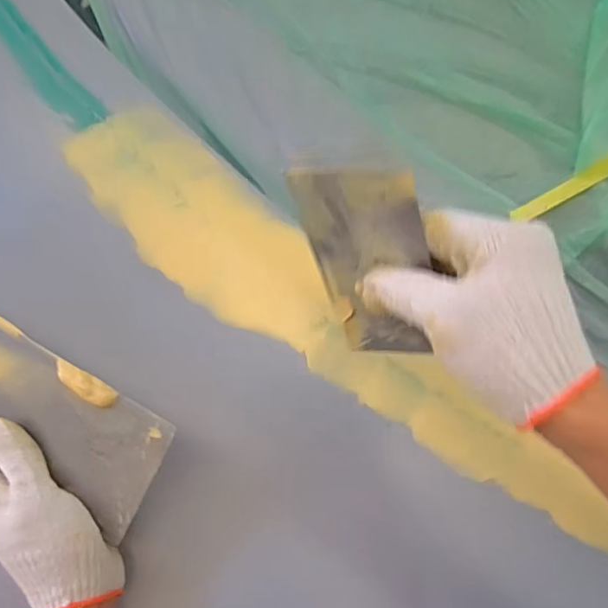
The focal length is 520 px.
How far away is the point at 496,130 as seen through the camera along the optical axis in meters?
0.565

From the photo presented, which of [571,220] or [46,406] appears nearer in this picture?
[46,406]

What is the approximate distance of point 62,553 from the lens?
11.08 inches

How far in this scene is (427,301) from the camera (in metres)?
0.298

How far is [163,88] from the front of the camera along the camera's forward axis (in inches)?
24.18

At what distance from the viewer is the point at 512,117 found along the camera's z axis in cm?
56.2

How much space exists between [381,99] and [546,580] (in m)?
0.473

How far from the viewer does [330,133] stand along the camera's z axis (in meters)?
0.585

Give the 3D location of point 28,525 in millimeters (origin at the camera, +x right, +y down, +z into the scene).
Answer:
(-172, 137, 285)

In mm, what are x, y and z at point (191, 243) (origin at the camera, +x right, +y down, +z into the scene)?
(-108, -50, 493)

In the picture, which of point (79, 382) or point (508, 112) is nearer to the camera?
point (79, 382)

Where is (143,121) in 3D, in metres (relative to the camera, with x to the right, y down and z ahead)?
(-0.166, -0.174, 0.553)

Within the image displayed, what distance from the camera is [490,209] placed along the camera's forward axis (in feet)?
1.848

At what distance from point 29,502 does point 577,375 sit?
317mm

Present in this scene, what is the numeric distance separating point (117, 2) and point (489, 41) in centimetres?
40.1

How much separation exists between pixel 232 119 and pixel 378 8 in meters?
0.175

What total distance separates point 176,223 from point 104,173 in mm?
87

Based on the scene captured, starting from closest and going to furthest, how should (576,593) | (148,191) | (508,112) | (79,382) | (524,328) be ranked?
(524,328)
(79,382)
(576,593)
(148,191)
(508,112)

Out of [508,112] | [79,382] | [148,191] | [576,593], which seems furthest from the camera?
[508,112]

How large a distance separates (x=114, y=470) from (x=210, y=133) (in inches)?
15.44

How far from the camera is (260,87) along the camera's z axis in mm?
599

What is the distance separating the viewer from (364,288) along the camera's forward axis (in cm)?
33.1
